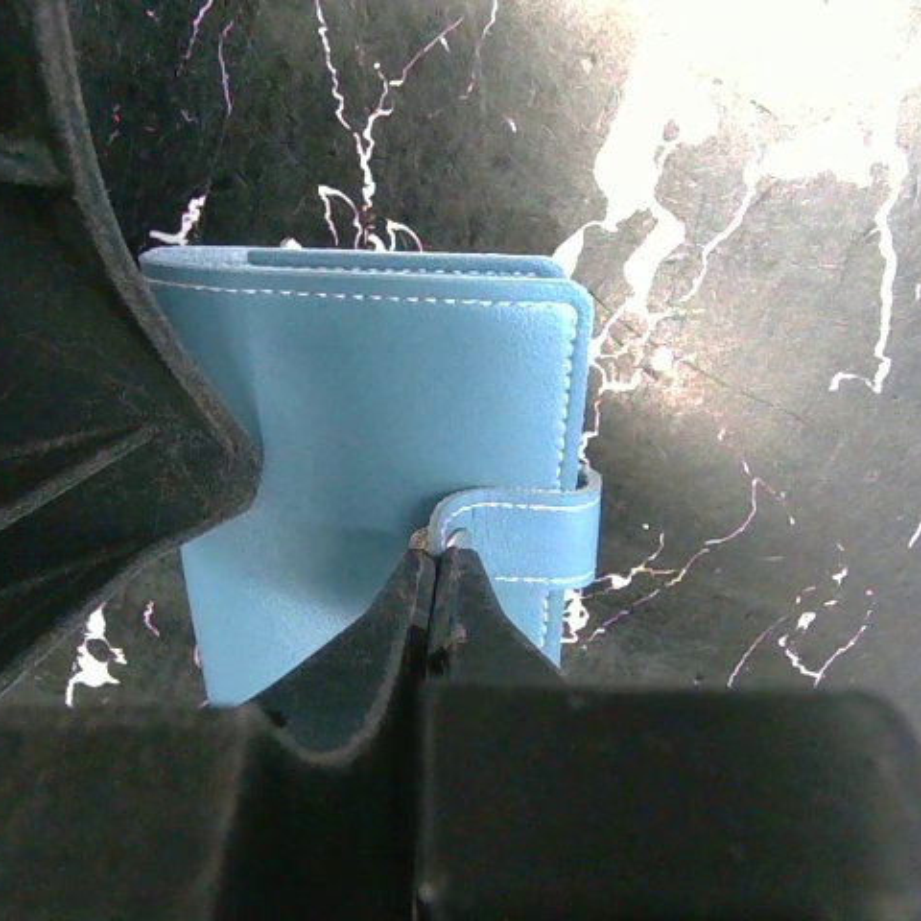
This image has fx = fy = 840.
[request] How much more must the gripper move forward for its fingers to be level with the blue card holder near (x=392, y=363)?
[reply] It's 2.2 centimetres.
